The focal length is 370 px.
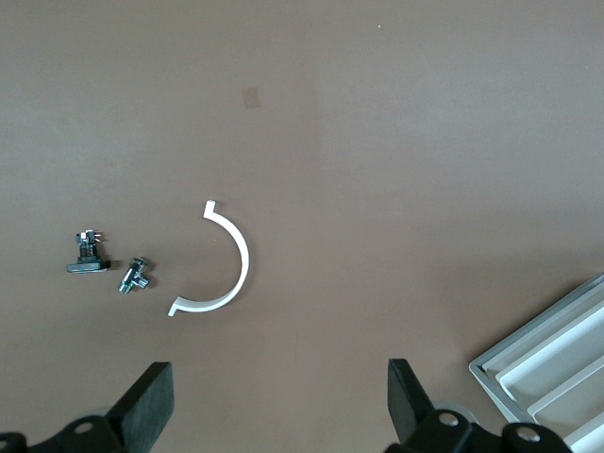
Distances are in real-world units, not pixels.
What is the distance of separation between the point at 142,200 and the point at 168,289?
146mm

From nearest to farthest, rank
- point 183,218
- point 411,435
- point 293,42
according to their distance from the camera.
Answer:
1. point 411,435
2. point 293,42
3. point 183,218

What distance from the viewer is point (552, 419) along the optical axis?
18.50 inches

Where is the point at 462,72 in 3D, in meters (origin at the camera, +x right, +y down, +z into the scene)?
(0.238, -0.239, 0.547)

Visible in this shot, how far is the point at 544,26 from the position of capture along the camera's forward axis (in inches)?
21.21

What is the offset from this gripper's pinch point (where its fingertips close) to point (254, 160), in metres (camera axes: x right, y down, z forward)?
(-0.067, -0.169, 0.396)

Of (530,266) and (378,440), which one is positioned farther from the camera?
(378,440)

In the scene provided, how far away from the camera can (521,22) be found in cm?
53.7

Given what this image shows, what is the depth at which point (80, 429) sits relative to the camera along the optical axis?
10.2cm

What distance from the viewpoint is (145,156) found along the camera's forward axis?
0.554 m

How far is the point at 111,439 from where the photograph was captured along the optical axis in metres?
0.098

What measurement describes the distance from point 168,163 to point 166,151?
18mm

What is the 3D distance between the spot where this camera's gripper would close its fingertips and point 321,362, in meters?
0.481

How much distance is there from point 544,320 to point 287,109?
21.12 inches

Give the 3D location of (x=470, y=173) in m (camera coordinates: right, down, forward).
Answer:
(0.260, -0.090, 0.572)

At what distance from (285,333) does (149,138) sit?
1.230 ft

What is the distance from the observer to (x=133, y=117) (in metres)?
0.545

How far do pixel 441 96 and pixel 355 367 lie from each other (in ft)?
1.501

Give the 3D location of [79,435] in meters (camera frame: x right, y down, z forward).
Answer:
(-0.062, 0.056, 0.100)

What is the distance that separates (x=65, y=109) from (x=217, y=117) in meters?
0.226

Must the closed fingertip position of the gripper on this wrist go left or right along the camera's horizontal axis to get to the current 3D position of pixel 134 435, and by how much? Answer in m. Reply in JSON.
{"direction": "left", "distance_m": 0.045}

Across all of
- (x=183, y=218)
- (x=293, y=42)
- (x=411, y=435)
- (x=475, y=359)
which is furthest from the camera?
(x=475, y=359)

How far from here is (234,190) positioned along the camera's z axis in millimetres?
566

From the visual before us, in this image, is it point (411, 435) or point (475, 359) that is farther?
point (475, 359)

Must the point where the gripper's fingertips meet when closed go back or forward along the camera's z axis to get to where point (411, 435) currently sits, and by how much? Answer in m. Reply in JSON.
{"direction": "back", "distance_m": 0.061}

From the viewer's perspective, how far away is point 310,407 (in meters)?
0.629

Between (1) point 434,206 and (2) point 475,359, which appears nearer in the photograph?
(1) point 434,206
